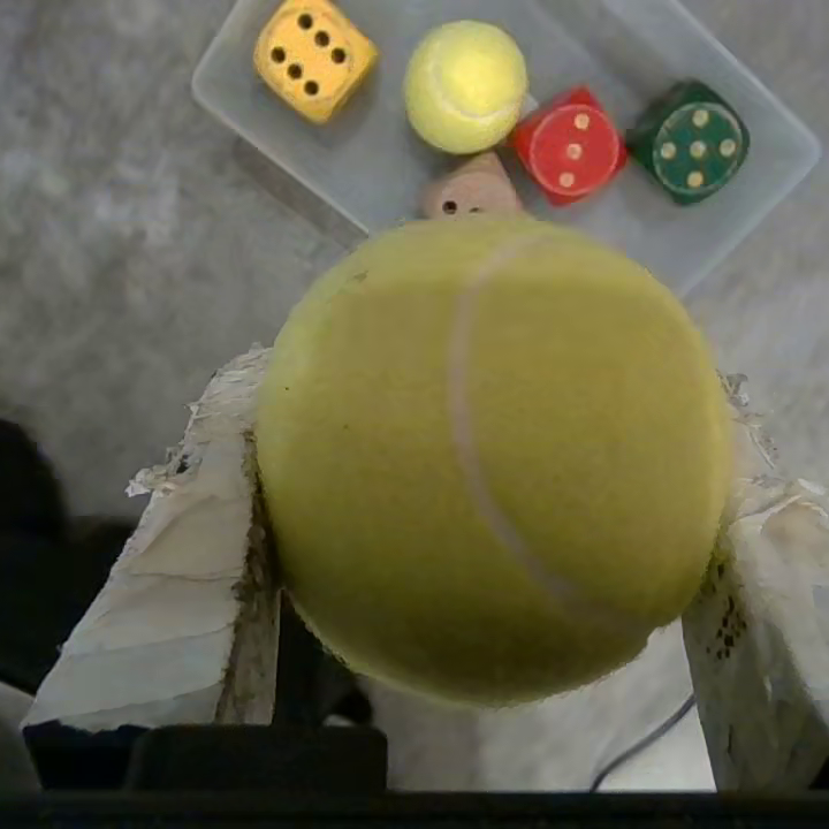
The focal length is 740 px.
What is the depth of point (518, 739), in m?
0.622
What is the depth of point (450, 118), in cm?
37.0
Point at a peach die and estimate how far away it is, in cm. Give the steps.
Location: (470, 191)
Edge pixels: (427, 187), (511, 183)
Apparent size = sqrt((511 - 427)^2 + (187 - 183)^2) = 84 px
Real size ≈ 4.5 cm
Distance from the camera = focal length * real size / apparent size = 740 * 4.5 / 84 = 39.6 cm
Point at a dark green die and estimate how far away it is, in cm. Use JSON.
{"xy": [687, 141], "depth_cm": 37.6}
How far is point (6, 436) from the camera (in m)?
0.520
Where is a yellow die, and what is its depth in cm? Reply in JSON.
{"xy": [314, 58], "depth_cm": 36.6}
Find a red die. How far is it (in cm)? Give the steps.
Location: (568, 146)
Edge pixels: (545, 108), (597, 190)
Apparent size = sqrt((597 - 545)^2 + (190 - 108)^2) = 97 px
Real size ≈ 4.9 cm
Distance from the camera = focal length * real size / apparent size = 740 * 4.9 / 97 = 37.4 cm
